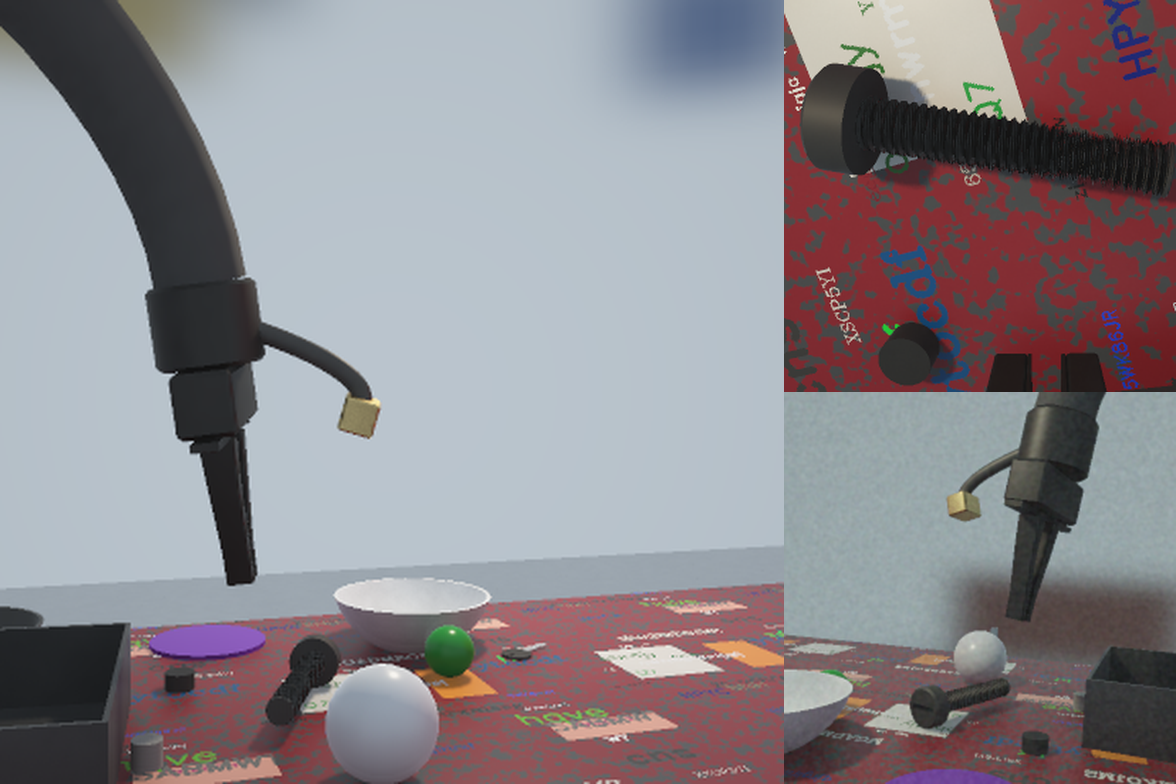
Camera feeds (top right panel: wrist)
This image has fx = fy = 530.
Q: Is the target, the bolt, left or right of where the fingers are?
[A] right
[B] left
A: [B] left
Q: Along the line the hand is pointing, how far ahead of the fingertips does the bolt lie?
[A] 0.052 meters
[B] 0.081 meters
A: [B] 0.081 meters
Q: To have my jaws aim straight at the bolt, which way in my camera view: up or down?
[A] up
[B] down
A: [A] up
